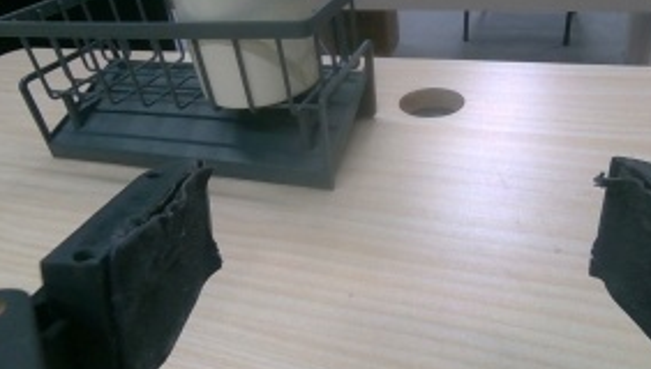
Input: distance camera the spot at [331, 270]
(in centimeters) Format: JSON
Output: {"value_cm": 25.3}
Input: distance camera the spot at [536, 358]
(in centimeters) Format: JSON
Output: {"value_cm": 19.8}
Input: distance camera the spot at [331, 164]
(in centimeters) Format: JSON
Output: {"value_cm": 30.4}
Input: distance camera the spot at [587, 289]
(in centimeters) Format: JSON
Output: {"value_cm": 22.2}
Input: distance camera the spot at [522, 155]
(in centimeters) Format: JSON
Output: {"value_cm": 31.0}
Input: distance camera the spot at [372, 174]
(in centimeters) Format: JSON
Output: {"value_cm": 31.6}
